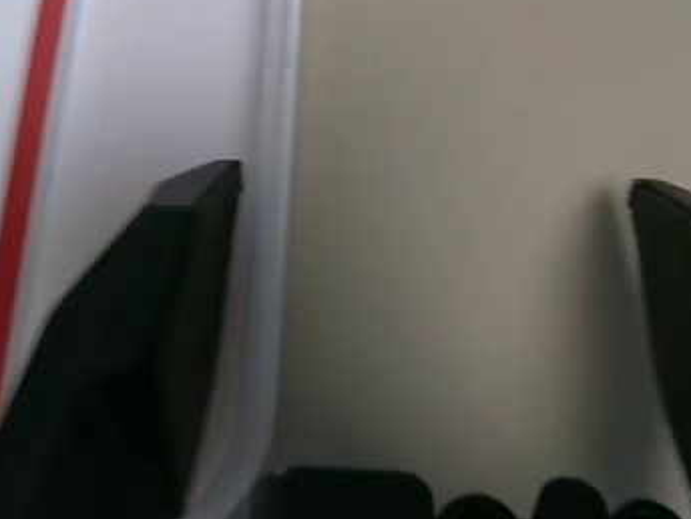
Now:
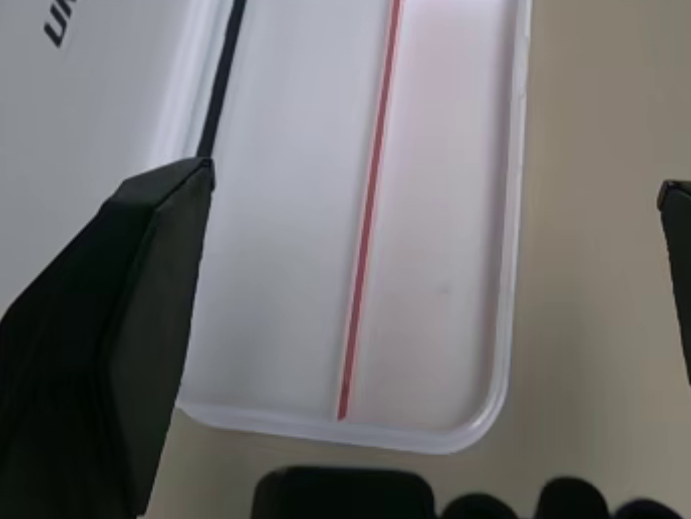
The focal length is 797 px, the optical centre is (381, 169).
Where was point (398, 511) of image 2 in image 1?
on the gripper
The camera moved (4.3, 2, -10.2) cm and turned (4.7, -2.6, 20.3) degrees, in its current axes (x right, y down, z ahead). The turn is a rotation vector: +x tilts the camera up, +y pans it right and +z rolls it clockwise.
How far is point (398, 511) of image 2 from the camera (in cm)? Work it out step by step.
Match in image 1: it moves with the camera, so can't triangulate
Estimated depth ≈ 6.6 cm
